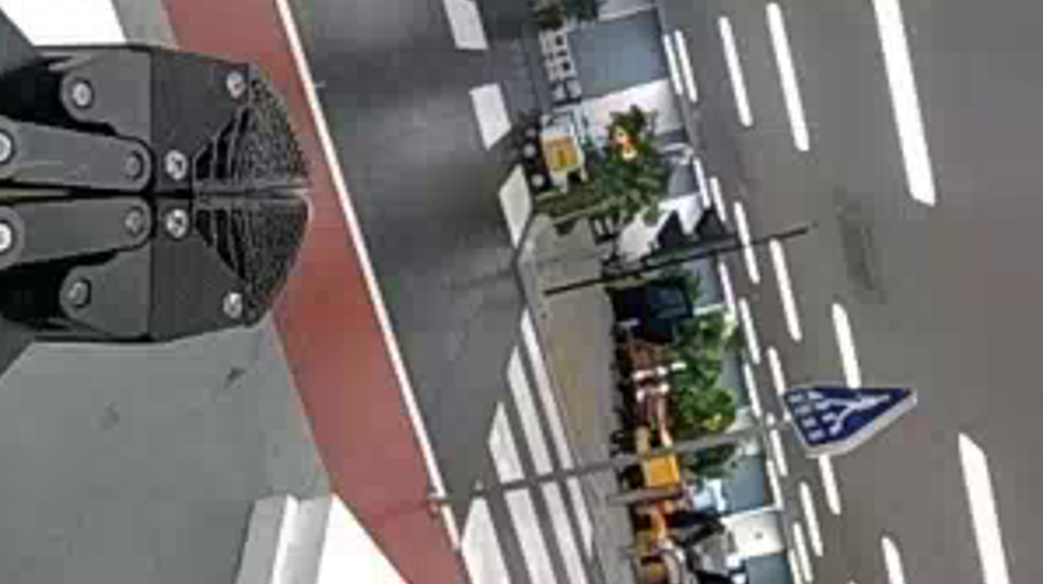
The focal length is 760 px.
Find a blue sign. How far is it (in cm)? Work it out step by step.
Pixel: (813, 403)
Opposite edges: (792, 421), (894, 421)
Apparent size = 894 - 792 = 102 px
Real size ≈ 37.9 cm
Depth = focal length * real size / apparent size = 760 * 37.9 / 102 = 282.4 cm
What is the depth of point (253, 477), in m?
1.979
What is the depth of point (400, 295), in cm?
361.9
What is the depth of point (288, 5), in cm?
315.9
